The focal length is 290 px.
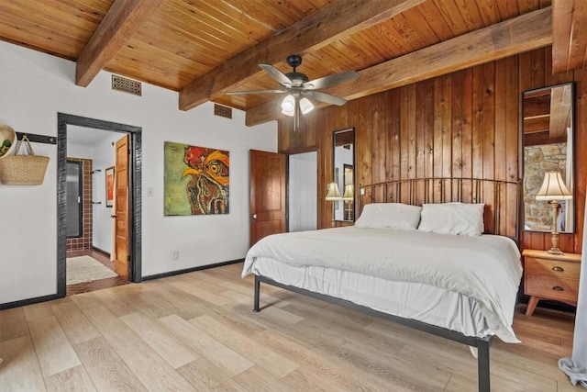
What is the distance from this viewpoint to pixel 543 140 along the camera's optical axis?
3.19m

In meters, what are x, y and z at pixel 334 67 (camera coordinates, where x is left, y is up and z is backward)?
(-0.53, 1.68, -3.79)

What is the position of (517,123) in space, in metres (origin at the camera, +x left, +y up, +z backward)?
(-2.57, 0.83, -3.33)

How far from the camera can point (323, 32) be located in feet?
8.52

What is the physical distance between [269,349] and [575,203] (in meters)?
3.40

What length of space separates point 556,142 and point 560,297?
5.26 ft

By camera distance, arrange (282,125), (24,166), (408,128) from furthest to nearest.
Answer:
(282,125)
(408,128)
(24,166)

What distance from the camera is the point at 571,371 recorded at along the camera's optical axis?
1875mm

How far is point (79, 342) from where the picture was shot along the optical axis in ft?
7.68

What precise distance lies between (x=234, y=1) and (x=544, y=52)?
3309mm

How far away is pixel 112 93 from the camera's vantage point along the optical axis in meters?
3.86

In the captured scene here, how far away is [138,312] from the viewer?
9.74ft

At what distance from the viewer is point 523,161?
330cm

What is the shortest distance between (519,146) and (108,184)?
701cm

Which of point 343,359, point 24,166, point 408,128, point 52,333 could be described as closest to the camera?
point 343,359

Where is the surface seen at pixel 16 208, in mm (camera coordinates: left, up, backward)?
(3013, -139, -3152)

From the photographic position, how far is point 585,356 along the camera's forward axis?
6.13ft

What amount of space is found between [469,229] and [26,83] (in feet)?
16.9

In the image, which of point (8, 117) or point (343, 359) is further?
point (8, 117)

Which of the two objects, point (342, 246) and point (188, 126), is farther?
point (188, 126)

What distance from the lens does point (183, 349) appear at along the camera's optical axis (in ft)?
7.36

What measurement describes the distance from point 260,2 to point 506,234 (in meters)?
3.61

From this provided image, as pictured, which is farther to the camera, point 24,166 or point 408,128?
point 408,128
